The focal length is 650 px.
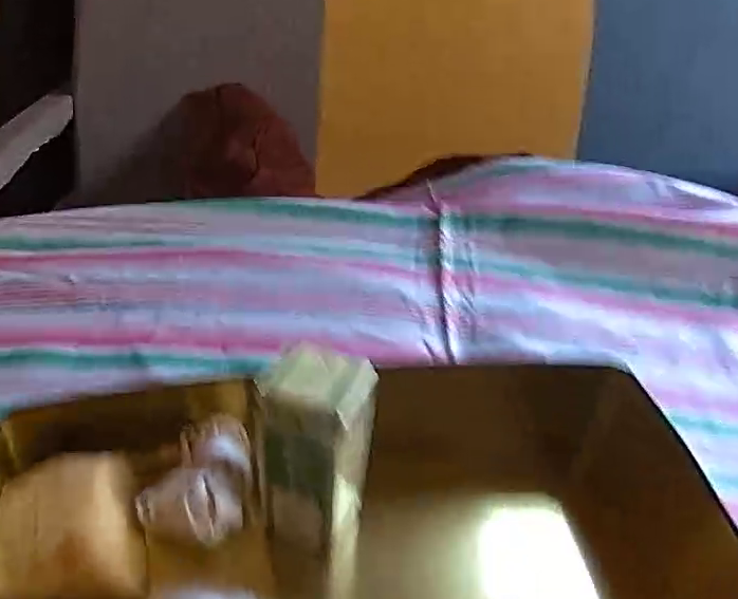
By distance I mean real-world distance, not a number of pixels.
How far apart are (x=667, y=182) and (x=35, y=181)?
34.13 inches

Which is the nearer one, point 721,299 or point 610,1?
point 721,299

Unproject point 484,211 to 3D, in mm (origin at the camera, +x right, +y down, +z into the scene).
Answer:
(85, -68, 480)

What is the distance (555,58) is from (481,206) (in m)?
0.521

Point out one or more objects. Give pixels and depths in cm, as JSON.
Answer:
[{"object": "gold-lined box", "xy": [704, 491], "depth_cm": 21.3}, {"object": "green-and-tan carton", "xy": [315, 441], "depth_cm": 20.5}]

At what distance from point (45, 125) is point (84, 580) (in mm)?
807

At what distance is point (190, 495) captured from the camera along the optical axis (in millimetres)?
218

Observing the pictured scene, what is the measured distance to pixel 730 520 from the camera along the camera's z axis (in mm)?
200

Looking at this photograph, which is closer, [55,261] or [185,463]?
[185,463]

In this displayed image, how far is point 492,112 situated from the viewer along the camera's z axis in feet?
2.981

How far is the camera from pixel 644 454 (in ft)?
0.833

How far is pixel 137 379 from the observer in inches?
12.74

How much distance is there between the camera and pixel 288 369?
21.0cm

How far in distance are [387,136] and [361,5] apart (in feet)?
0.652

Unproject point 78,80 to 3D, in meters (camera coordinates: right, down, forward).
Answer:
(-0.424, -0.355, 0.881)

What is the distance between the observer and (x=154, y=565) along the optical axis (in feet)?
0.697

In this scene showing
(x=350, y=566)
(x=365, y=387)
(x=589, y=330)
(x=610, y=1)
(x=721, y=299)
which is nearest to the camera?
(x=365, y=387)

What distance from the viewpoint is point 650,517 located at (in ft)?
0.801
